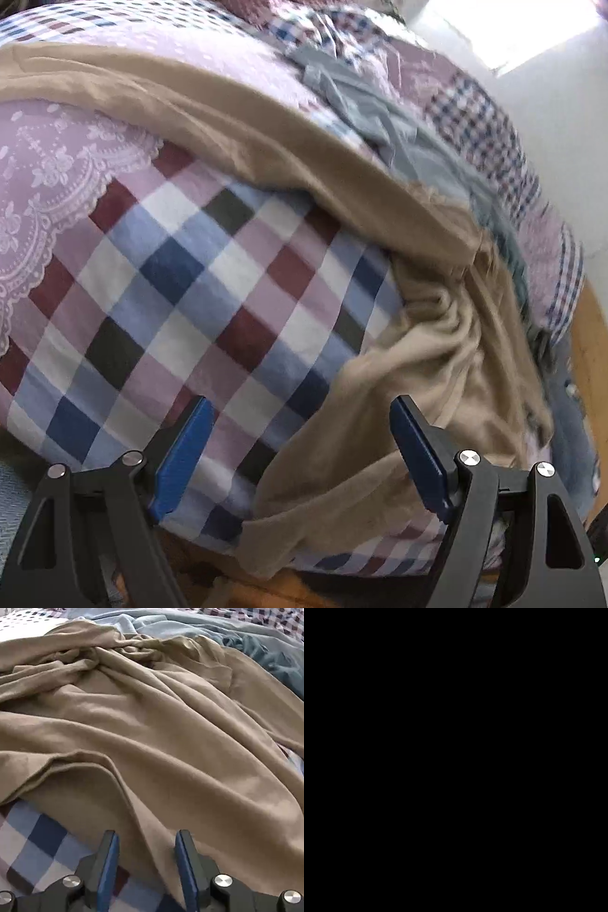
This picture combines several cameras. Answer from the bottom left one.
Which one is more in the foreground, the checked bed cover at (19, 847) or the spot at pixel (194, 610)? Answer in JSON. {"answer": "checked bed cover at (19, 847)"}
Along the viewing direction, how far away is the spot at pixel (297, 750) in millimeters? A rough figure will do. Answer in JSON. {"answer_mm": 258}
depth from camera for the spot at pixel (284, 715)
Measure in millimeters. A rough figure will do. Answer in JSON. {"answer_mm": 299}
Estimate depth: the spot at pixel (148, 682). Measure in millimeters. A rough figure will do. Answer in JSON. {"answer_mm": 230}
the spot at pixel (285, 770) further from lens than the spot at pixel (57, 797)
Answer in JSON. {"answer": true}
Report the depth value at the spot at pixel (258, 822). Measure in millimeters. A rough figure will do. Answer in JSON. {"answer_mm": 140}
